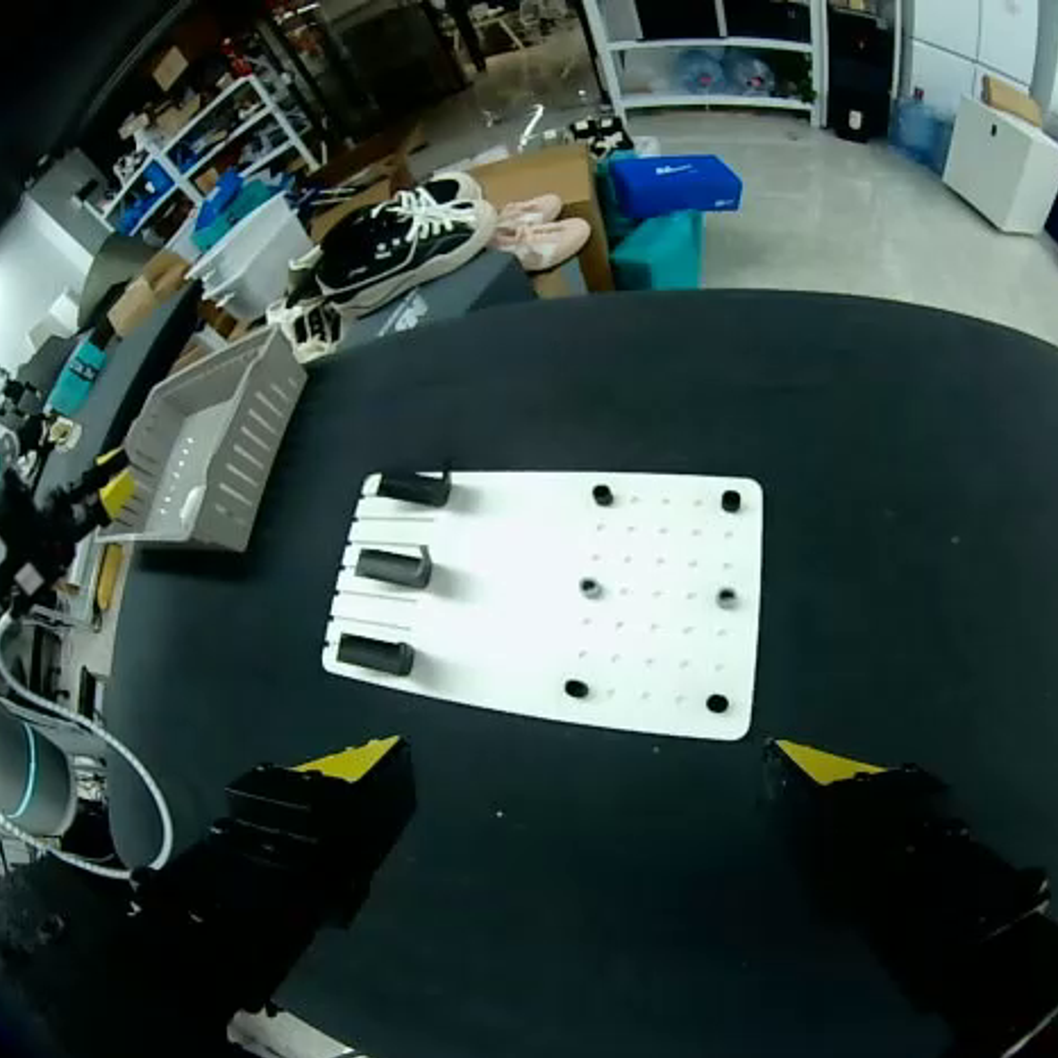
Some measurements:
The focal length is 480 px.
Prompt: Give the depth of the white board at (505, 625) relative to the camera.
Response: 29.5 cm from the camera.

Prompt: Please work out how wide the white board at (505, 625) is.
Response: Something like 15.7 cm.

